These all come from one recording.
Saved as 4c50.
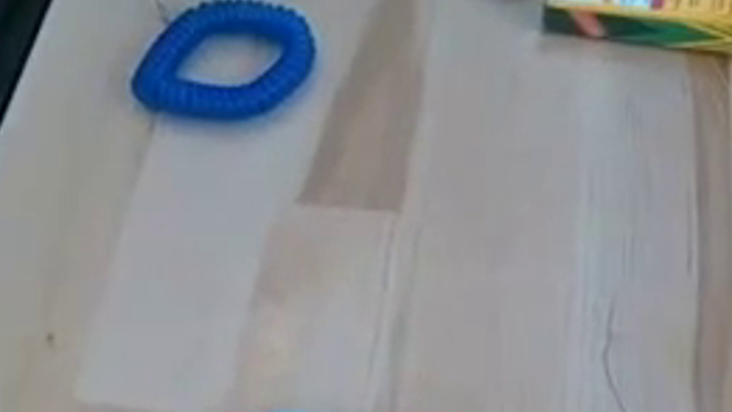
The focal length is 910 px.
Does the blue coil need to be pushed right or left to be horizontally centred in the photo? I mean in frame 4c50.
right
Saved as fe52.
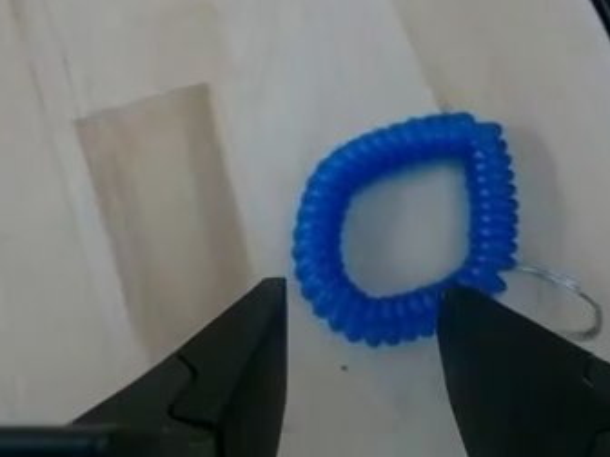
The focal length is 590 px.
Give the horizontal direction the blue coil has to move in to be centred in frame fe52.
left
